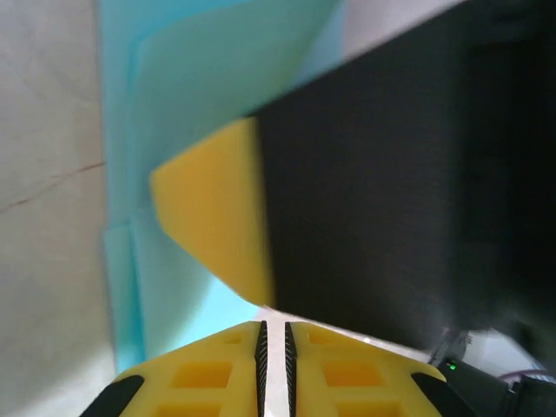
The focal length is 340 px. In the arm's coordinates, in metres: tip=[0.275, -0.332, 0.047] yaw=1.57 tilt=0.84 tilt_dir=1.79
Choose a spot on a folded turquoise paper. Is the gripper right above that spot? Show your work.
Folded turquoise paper: pixel (208, 77)
Where the gripper would land: (205, 297)
Offset right in the image ~ 0.005 m
Offset up in the image ~ 0.069 m
Image right, in the arm's axes = (cos(yaw), sin(yaw)) = (cos(1.57), sin(1.57)) = (0.001, 1.000)
Image up, in the arm's axes = (-sin(yaw), cos(yaw)) = (-1.000, 0.001)
Move = offset right * image right + offset up * image up = 0.005 * (0.001, 1.000) + 0.069 * (-1.000, 0.001) = (-0.069, 0.005) m
Goal = tip + move = (0.275, -0.332) + (-0.069, 0.005) = (0.206, -0.327) m
Distance to move = sqrt((-0.069)**2 + 0.005**2) = 0.069 m
Lined up (within 0.02 m)? 0.069 >= 0.02, so no
